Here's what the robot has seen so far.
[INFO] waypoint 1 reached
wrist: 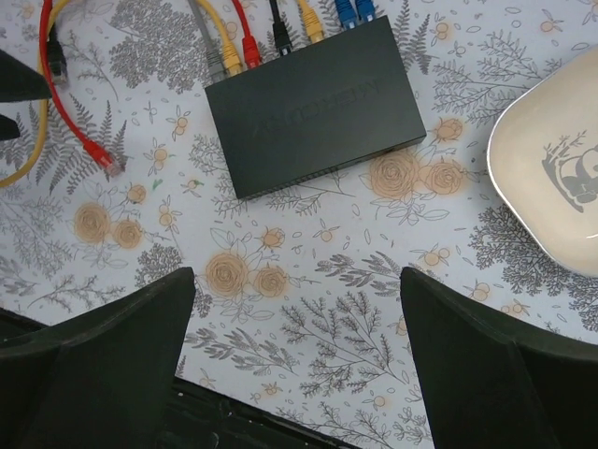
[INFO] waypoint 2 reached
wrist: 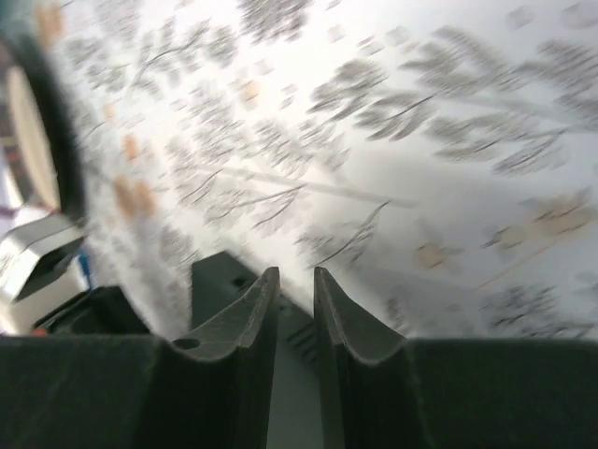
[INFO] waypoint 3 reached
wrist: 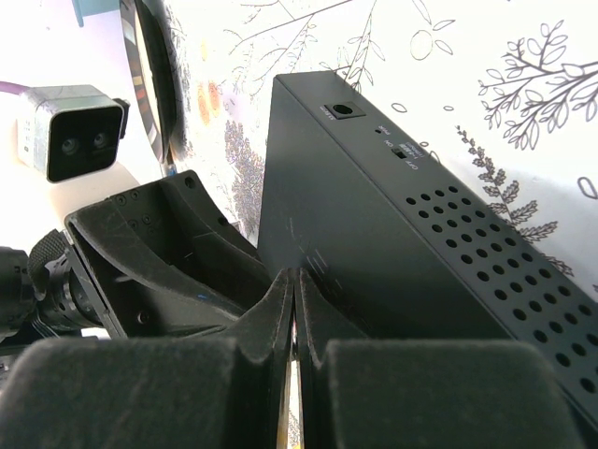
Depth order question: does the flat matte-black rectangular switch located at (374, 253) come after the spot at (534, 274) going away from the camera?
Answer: Yep.
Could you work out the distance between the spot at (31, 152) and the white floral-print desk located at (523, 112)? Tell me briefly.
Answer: ~215 millimetres
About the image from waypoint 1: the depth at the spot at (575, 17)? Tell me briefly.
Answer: About 280 millimetres.
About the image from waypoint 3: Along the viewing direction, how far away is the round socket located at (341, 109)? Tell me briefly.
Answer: Around 124 millimetres.
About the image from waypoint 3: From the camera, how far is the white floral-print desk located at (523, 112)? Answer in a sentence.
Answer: The camera is 81 millimetres from the white floral-print desk located at (523, 112).
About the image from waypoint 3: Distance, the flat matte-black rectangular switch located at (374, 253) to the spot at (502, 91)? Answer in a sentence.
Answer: That's roughly 50 millimetres.
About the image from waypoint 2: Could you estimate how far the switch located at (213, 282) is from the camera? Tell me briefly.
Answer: Maybe 193 millimetres.
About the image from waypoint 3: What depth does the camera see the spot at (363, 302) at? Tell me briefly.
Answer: Close to 114 millimetres.
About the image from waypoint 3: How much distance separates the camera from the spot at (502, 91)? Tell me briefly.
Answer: Maybe 85 millimetres.
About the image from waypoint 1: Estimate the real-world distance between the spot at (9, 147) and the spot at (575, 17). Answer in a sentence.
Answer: It comes to 524 millimetres.
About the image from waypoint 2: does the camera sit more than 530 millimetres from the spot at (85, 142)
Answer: Nope.
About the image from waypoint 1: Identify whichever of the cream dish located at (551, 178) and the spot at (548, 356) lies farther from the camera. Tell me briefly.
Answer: The cream dish located at (551, 178).
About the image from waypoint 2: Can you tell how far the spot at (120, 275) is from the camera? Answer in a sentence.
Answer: The spot at (120, 275) sits about 368 millimetres away.
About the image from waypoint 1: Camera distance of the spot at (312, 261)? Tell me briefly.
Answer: 320 millimetres from the camera.
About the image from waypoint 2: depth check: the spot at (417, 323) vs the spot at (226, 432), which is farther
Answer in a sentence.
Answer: I think the spot at (417, 323).
